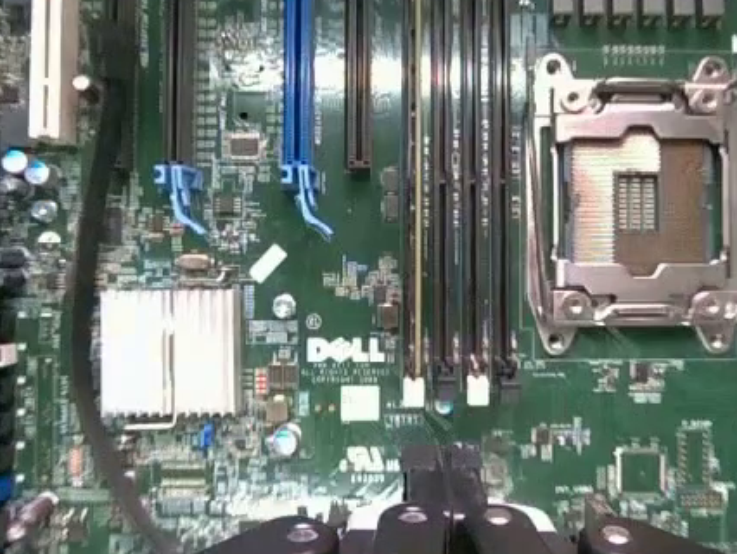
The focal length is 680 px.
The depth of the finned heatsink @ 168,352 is 9.0in.
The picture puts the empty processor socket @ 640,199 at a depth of 9.0in.
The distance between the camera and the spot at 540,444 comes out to 9.2in.
